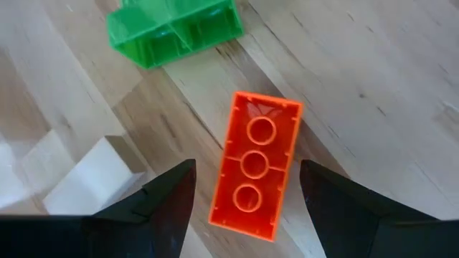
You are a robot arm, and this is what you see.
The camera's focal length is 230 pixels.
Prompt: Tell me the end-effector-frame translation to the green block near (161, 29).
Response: 4.4 centimetres left, 6.3 centimetres up, 2.7 centimetres forward

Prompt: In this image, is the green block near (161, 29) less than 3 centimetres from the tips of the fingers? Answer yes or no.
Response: No

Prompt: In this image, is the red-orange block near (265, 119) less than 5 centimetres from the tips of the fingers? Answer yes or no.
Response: Yes

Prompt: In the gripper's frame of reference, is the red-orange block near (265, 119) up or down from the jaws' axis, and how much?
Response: 2.4 centimetres up

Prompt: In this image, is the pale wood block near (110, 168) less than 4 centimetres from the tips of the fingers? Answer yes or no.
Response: No

